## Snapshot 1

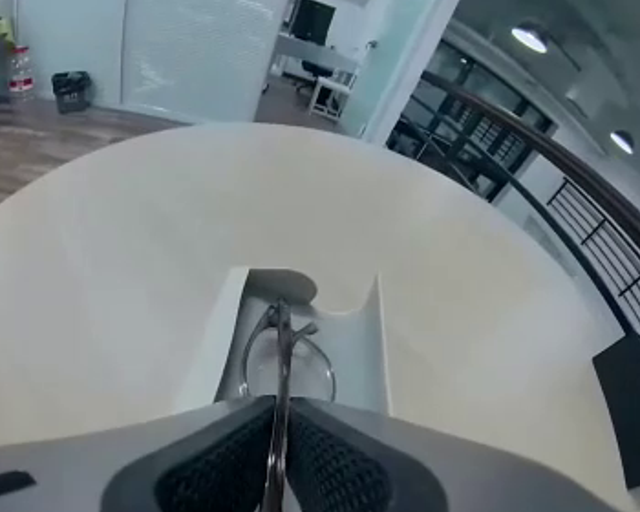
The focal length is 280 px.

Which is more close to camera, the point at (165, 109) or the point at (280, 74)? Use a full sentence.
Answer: Between the point at (165, 109) and the point at (280, 74), the lens is nearest to the point at (165, 109).
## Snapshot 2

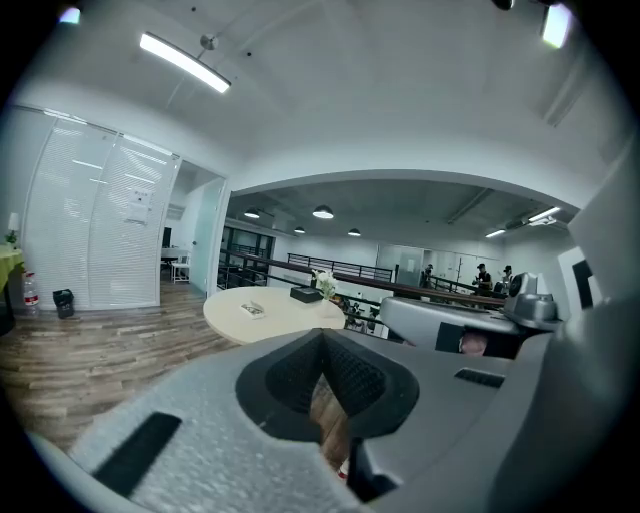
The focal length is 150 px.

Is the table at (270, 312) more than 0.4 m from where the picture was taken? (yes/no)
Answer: Yes
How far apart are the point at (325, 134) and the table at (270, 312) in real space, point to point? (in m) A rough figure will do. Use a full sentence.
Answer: The point at (325, 134) and the table at (270, 312) are 2.2 m apart.
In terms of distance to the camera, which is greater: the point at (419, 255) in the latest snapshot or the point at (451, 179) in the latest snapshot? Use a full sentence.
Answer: Given the point at (419, 255) in the latest snapshot and the point at (451, 179) in the latest snapshot, the farther one from the lens is the point at (419, 255) in the latest snapshot.
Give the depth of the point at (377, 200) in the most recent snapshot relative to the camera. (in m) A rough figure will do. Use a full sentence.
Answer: The estimated depth of the point at (377, 200) in the most recent snapshot from the camera is 4.9 m.
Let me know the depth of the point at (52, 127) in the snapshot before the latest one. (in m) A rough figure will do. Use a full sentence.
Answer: Along the camera's viewing axis, the point at (52, 127) in the snapshot before the latest one is 1.4 m out.
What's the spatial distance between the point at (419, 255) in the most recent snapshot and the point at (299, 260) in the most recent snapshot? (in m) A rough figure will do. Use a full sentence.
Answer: The real-world distance between the point at (419, 255) in the most recent snapshot and the point at (299, 260) in the most recent snapshot is approximately 6.2 m.
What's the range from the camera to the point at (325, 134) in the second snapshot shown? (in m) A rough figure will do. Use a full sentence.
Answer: The range from the camera to the point at (325, 134) in the second snapshot shown is 1.7 m.
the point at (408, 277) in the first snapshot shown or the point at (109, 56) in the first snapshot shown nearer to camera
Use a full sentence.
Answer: Looking at the point at (408, 277) in the first snapshot shown and the point at (109, 56) in the first snapshot shown, what sits nearer the lens is the point at (408, 277) in the first snapshot shown.
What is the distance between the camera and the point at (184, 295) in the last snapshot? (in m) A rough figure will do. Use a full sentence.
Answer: From the lens, the point at (184, 295) in the last snapshot is about 2.2 m away.
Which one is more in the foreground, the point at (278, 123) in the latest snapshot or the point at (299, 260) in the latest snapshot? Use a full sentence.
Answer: Comparing the point at (278, 123) in the latest snapshot and the point at (299, 260) in the latest snapshot, the smaller distance from the camera belongs to the point at (278, 123) in the latest snapshot.
